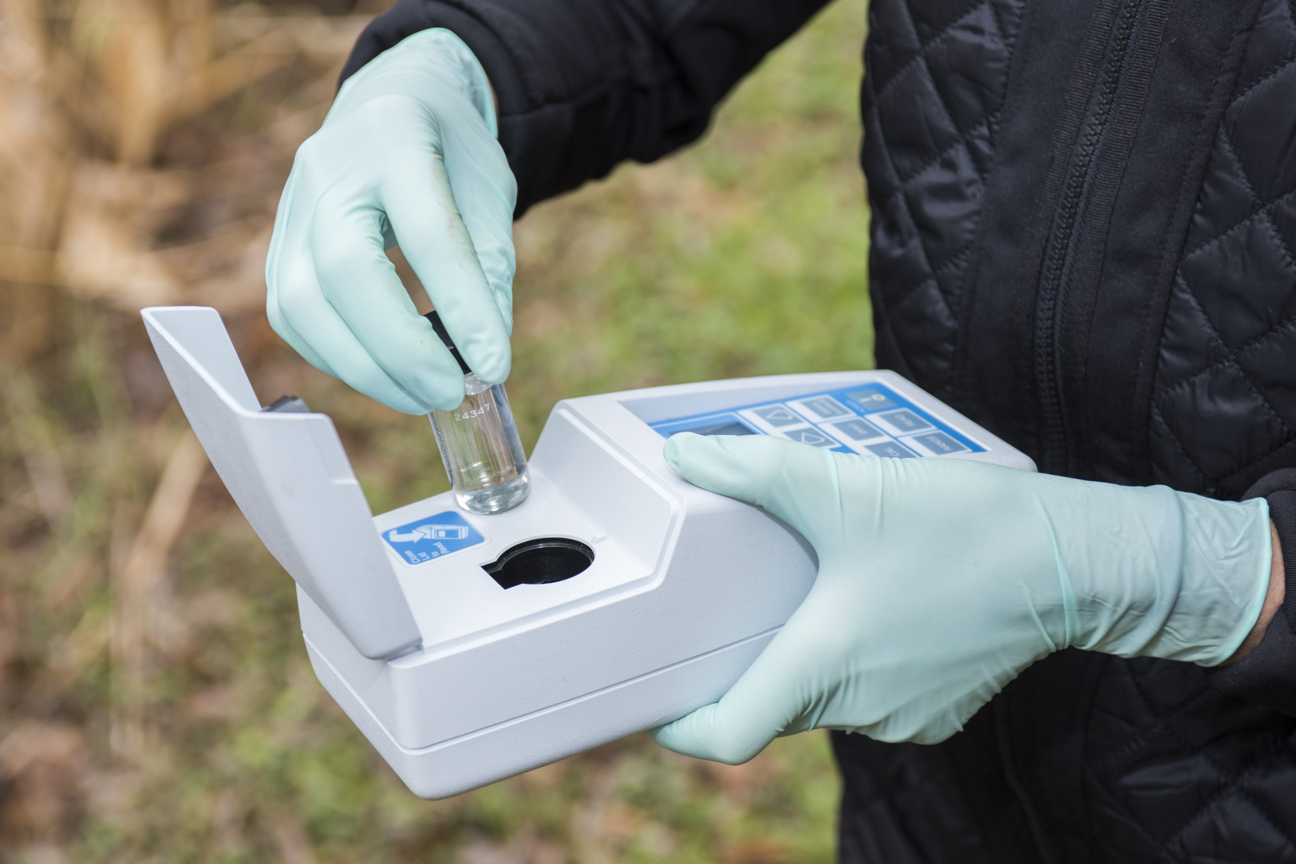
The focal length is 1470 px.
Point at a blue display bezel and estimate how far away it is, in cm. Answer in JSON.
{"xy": [820, 424], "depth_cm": 46.7}
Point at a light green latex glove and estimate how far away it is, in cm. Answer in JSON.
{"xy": [964, 584], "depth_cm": 41.8}
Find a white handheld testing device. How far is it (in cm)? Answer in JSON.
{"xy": [538, 566], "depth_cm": 42.9}
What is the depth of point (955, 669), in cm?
42.7
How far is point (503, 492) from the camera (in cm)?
44.6
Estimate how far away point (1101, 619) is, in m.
0.42
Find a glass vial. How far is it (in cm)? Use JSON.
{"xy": [480, 442], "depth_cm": 44.0}
